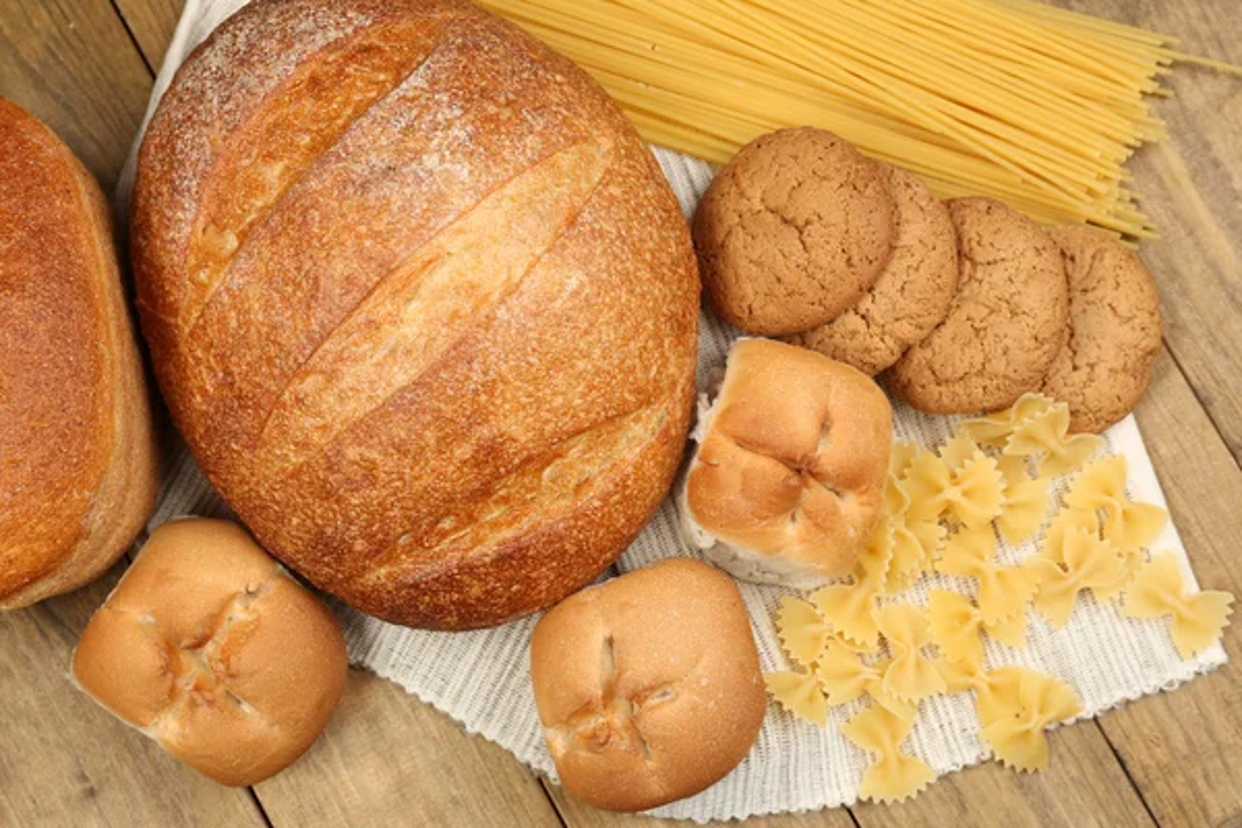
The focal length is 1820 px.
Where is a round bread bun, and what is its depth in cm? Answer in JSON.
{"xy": [214, 653], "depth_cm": 53.9}
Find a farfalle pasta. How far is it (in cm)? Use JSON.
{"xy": [858, 593], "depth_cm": 58.3}
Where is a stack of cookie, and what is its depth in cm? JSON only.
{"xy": [926, 282], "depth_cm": 56.1}
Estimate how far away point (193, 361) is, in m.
0.52
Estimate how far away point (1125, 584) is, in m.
0.59
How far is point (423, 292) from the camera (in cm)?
50.7
